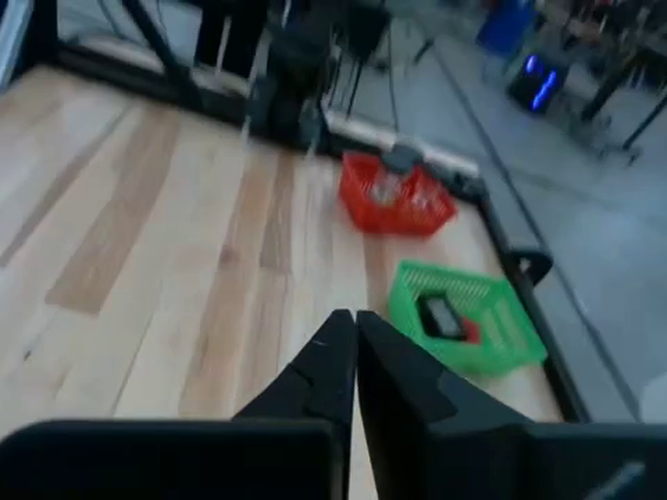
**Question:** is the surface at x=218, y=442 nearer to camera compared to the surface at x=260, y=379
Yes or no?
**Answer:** Yes

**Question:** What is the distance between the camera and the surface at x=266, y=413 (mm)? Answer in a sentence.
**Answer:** Seen from the camera, the surface at x=266, y=413 lies at a depth of 60 millimeters.

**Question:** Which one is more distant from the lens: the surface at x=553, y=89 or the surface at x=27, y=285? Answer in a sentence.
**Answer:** Between the surface at x=553, y=89 and the surface at x=27, y=285, the one lying at greater depth is the surface at x=553, y=89.

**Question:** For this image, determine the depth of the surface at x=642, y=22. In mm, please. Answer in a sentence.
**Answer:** Looking through the camera, the surface at x=642, y=22 is about 4119 millimeters away.

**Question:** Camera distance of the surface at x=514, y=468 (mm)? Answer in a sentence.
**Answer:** The camera is separated from the surface at x=514, y=468 by 38 millimeters.

